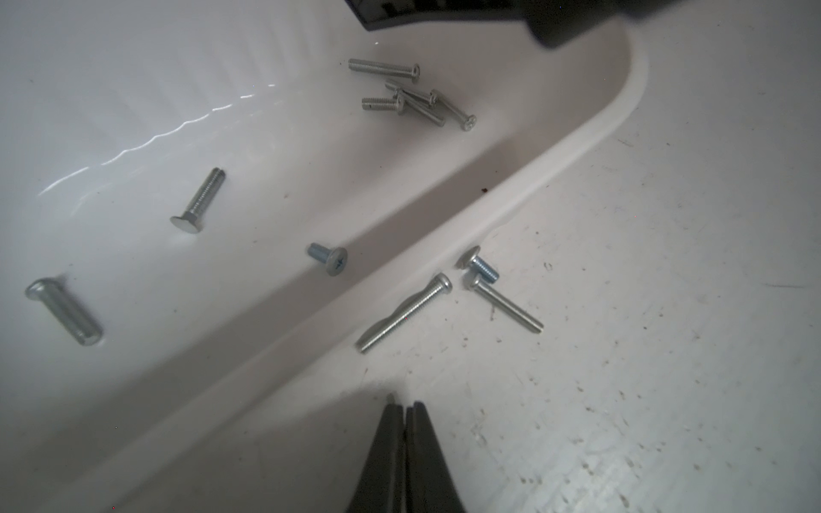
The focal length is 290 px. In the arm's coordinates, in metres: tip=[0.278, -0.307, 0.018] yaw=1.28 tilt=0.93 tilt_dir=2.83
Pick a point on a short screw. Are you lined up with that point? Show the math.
Short screw: at (468, 120)
Where the gripper would land if lowered vertically: (405, 413)
Error right in the picture ≈ 0.034 m
Error up in the picture ≈ 0.131 m
Picture right, in the arm's axes = (cos(yaw), sin(yaw)) = (cos(1.28), sin(1.28)) = (0.287, 0.958)
Picture up, in the arm's axes = (-sin(yaw), cos(yaw)) = (-0.958, 0.287)
Move = error right × picture right + error up × picture up = 0.034 × (0.287, 0.958) + 0.131 × (-0.958, 0.287) = (-0.116, 0.070) m
New position = tip + move = (0.278, -0.307) + (-0.116, 0.070) = (0.162, -0.237) m
Distance to move = √((-0.116)² + 0.070²) = 0.135 m
Lined up (within 0.02 m)? 0.135 ≥ 0.02, so no
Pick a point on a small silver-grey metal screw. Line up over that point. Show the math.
Small silver-grey metal screw: at (186, 221)
Where the gripper would land if lowered vertically: (405, 413)
Error right in the picture ≈ -0.096 m
Error up in the picture ≈ 0.070 m
Picture right, in the arm's axes = (cos(yaw), sin(yaw)) = (cos(1.28), sin(1.28)) = (0.287, 0.958)
Picture up, in the arm's axes = (-sin(yaw), cos(yaw)) = (-0.958, 0.287)
Move = error right × picture right + error up × picture up = -0.096 × (0.287, 0.958) + 0.070 × (-0.958, 0.287) = (-0.095, -0.072) m
New position = tip + move = (0.278, -0.307) + (-0.095, -0.072) = (0.183, -0.379) m
Distance to move = √((-0.095)² + (-0.072)²) = 0.119 m
Lined up to begin with (within 0.02 m)? 0.119 ≥ 0.02, so no
